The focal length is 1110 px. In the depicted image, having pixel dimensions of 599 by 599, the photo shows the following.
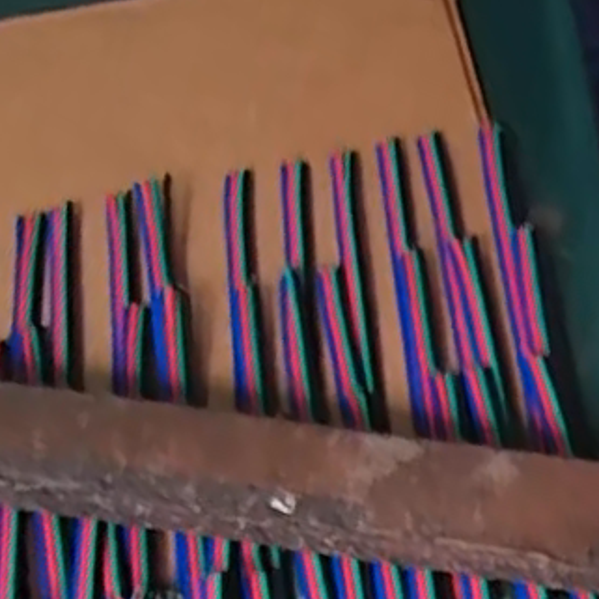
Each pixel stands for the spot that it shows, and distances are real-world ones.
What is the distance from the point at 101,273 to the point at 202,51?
0.224ft

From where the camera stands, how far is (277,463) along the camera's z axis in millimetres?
204

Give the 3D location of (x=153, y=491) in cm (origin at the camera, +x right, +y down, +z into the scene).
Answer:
(-2.6, 3.5, 20.6)

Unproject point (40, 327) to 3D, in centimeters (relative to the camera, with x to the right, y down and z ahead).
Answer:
(-5.6, 0.6, 25.0)

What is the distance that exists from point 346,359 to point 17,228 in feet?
0.28

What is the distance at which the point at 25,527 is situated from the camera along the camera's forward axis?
22.3cm

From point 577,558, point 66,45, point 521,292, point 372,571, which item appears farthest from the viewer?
point 66,45

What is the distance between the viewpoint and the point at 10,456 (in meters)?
0.21

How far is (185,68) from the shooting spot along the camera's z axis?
285mm

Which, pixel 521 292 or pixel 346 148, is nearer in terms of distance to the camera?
pixel 521 292

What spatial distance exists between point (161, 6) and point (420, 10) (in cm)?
6.8

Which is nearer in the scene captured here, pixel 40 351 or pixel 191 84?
pixel 40 351

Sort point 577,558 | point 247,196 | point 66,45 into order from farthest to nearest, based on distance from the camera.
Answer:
point 66,45, point 247,196, point 577,558

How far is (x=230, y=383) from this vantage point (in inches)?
9.29

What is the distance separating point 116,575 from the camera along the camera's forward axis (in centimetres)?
21.3

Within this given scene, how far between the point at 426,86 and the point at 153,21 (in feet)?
0.25

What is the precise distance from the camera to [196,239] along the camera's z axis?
257mm

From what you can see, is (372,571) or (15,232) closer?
(372,571)

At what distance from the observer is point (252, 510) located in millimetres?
201

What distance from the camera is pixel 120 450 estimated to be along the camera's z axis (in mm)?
211

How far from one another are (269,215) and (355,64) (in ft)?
0.16

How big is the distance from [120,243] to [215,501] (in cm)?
7.7

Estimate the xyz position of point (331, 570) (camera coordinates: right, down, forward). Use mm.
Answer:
(6, 50, 207)
